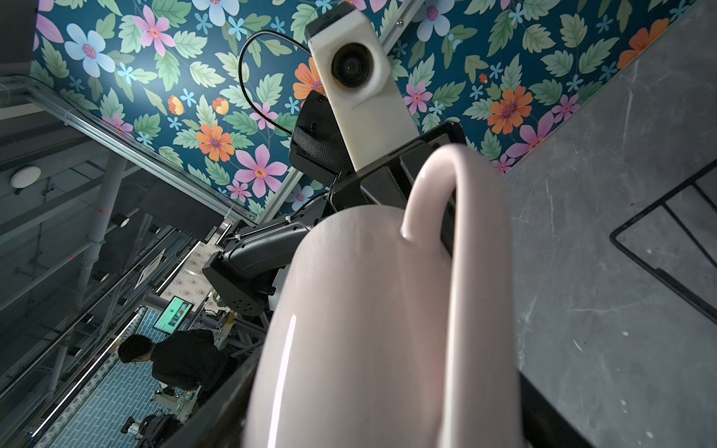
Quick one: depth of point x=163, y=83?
Approx. 559 millimetres.
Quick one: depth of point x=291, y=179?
Approx. 647 millimetres.
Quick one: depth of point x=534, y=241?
Approx. 453 millimetres.
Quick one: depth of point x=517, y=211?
Approx. 519 millimetres.
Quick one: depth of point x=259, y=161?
Approx. 651 millimetres.
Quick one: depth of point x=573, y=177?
Approx. 457 millimetres.
